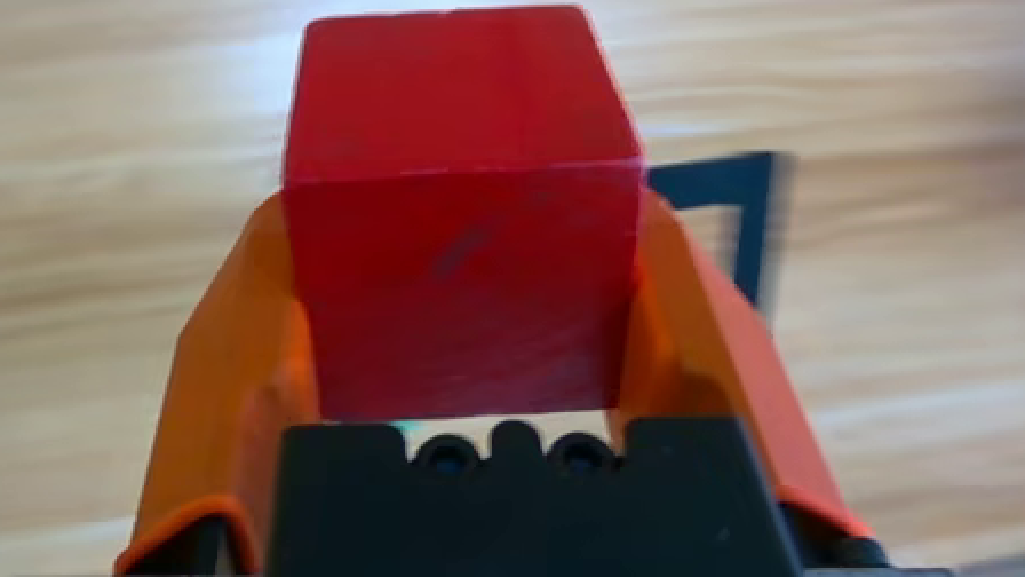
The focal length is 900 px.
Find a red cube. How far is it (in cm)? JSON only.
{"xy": [463, 161], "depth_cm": 9.9}
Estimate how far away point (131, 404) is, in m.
0.34
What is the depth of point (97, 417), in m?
0.34
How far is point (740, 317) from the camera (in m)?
0.10
